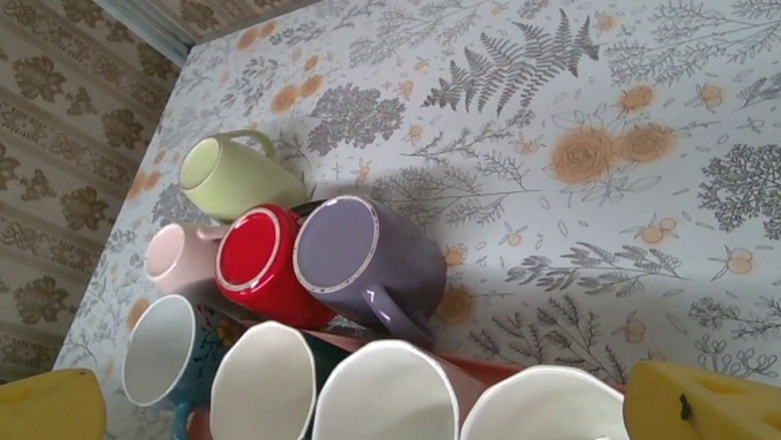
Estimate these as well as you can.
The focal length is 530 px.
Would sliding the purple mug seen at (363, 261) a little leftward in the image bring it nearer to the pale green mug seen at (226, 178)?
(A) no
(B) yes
B
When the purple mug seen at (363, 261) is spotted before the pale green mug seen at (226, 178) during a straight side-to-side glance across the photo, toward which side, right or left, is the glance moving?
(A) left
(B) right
A
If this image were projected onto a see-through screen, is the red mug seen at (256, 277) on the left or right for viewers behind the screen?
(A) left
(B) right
B
